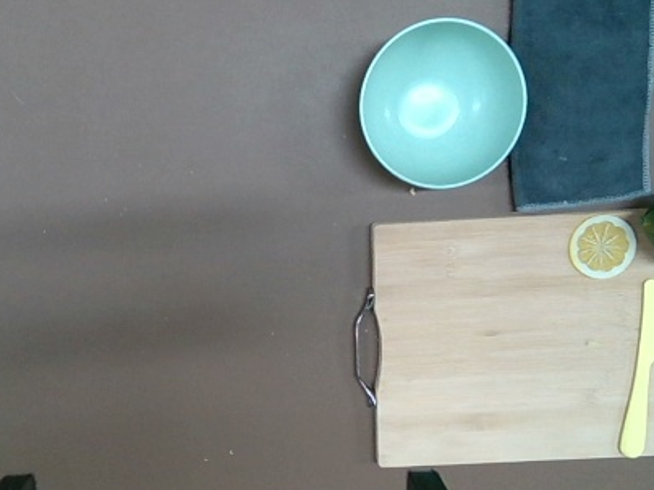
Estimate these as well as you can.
[INFO] the lemon slice @ (x=603, y=248) measured width: 5.8 centimeters.
[INFO] measured depth of the lemon slice @ (x=603, y=248): 55.9 centimeters.
